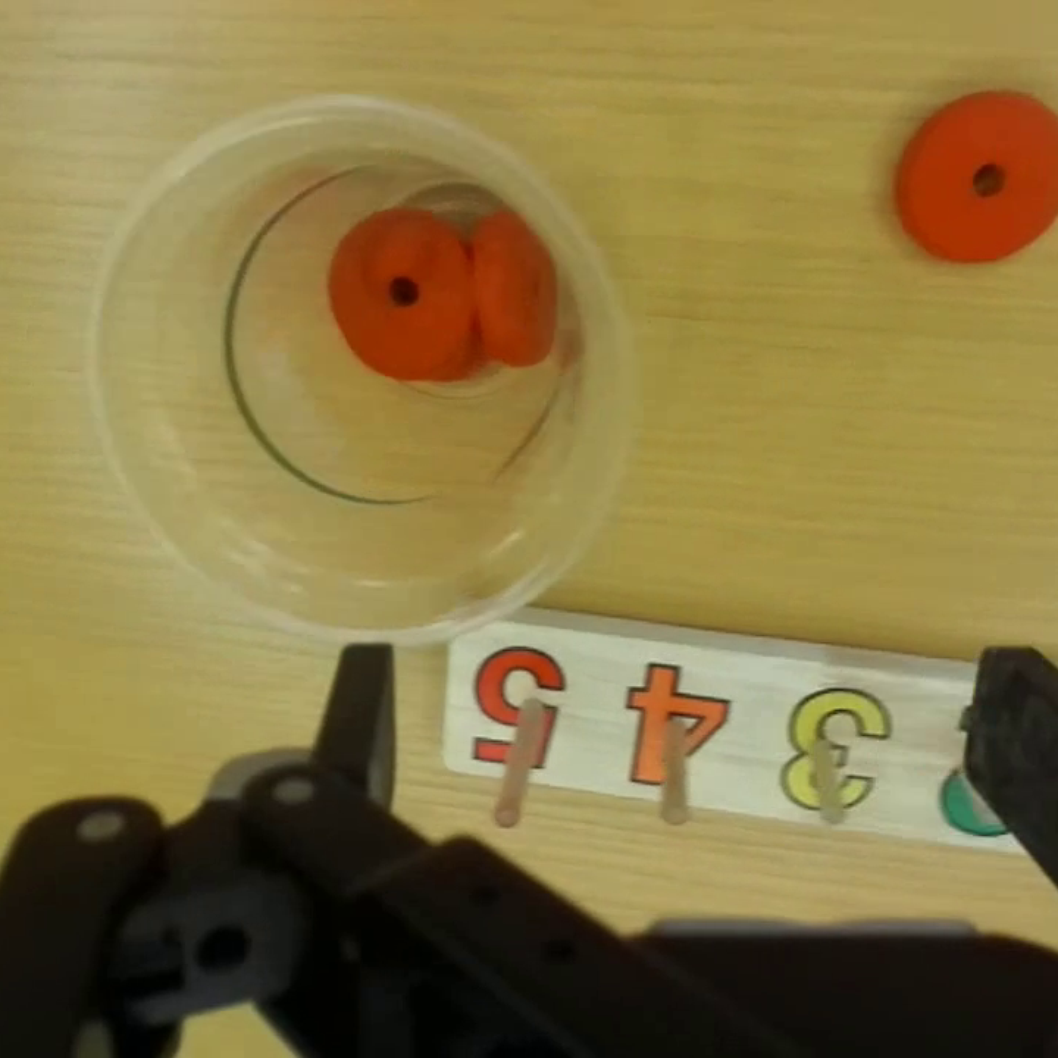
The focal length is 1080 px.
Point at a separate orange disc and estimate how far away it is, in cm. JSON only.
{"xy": [951, 202], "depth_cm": 24.5}
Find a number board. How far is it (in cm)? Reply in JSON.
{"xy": [751, 736], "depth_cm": 31.0}
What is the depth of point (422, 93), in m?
0.26
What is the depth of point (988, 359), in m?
0.27
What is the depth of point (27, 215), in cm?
28.7
